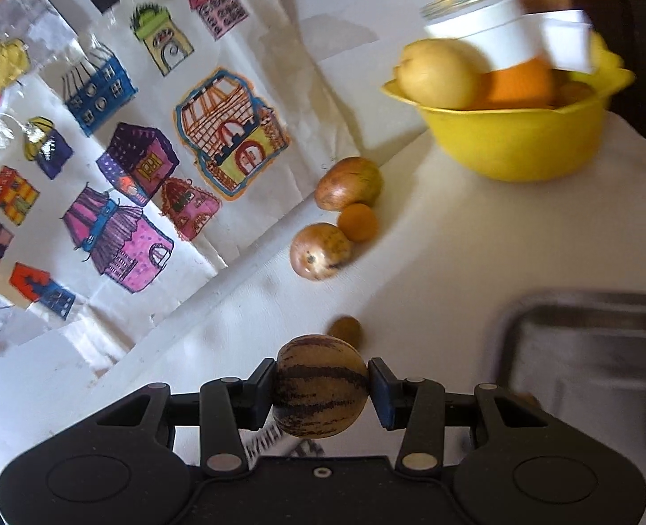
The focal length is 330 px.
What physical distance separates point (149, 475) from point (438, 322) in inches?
8.08

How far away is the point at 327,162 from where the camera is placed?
0.32 m

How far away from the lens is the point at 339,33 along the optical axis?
0.848 feet

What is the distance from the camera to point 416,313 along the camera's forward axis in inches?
9.06

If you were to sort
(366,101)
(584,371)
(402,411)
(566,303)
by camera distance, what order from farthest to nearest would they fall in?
(366,101), (566,303), (584,371), (402,411)

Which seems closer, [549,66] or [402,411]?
[402,411]

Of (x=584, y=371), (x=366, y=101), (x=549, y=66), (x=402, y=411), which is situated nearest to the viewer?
(x=402, y=411)

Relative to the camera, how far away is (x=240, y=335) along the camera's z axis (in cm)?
30.1

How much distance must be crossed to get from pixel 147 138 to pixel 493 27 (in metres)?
0.27

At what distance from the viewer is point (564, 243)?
0.20m

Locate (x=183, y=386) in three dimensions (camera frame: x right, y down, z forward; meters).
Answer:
(-0.140, 0.122, 0.296)

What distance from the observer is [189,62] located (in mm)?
216

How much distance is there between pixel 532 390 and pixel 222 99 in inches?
12.06

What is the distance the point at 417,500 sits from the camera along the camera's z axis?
44 millimetres

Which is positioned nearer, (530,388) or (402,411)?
(402,411)

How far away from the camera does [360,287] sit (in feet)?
0.88

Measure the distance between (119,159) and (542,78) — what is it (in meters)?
0.33

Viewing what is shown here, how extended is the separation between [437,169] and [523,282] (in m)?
0.15

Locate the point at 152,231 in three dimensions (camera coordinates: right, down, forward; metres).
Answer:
(-0.151, -0.030, 0.270)

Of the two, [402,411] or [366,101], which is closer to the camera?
[402,411]

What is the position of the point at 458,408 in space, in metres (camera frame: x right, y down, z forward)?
(0.038, 0.040, 0.081)

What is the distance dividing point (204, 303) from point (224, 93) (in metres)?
0.21

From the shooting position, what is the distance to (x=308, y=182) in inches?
12.67
